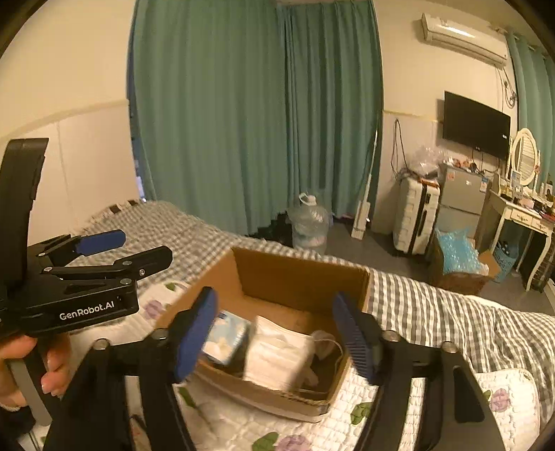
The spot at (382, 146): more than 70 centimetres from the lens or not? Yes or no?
yes

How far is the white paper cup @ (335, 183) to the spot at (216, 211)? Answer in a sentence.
No white paper cup in view, so I can't say.

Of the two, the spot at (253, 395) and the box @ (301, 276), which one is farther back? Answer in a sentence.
Comparing how far the spot at (253, 395) and the box @ (301, 276) are from the camera, the farther is the box @ (301, 276).

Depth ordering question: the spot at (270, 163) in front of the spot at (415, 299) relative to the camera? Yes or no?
no

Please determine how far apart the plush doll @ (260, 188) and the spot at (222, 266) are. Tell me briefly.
No plush doll in view, so I can't say.

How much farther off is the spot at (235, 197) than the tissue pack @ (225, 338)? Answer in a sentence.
Relative to the tissue pack @ (225, 338), the spot at (235, 197) is further back by 131.9 centimetres.

